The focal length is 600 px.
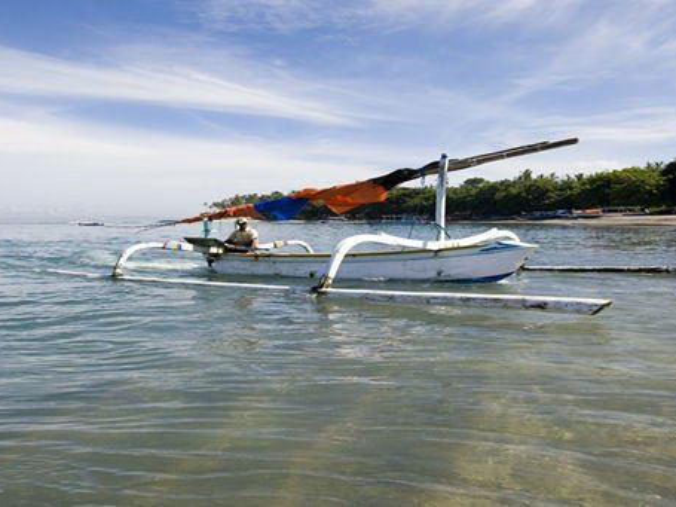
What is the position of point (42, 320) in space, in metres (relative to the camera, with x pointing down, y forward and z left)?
(1.03, 9.20, 4.55)

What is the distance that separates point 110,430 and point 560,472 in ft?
9.82

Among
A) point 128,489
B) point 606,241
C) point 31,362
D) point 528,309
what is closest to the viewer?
point 128,489

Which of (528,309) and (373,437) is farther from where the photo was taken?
(528,309)

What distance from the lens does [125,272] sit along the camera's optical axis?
17.6 meters

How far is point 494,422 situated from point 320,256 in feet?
33.9

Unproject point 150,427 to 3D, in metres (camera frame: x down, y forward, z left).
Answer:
(1.25, 4.30, 1.34)

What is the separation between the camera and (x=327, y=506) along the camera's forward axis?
307cm

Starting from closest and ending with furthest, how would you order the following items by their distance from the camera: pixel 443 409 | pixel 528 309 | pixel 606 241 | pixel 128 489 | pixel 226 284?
1. pixel 128 489
2. pixel 443 409
3. pixel 528 309
4. pixel 226 284
5. pixel 606 241

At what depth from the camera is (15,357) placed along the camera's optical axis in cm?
670

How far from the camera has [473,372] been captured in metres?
5.79

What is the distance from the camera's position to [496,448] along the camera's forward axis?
3.85 metres

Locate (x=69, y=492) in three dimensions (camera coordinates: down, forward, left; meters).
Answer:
(1.31, 3.27, 1.47)

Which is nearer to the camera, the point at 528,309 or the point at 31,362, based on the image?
the point at 31,362

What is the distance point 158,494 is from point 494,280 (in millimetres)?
10568

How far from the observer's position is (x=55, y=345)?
7350 mm

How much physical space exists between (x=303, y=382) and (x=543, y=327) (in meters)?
4.01

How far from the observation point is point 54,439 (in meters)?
4.11

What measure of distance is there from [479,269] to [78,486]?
10.4 metres

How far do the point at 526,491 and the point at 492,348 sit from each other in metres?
3.74

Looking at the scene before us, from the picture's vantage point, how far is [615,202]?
3063 inches

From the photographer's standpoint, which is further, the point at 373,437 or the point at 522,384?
the point at 522,384

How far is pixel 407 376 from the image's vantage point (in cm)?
570
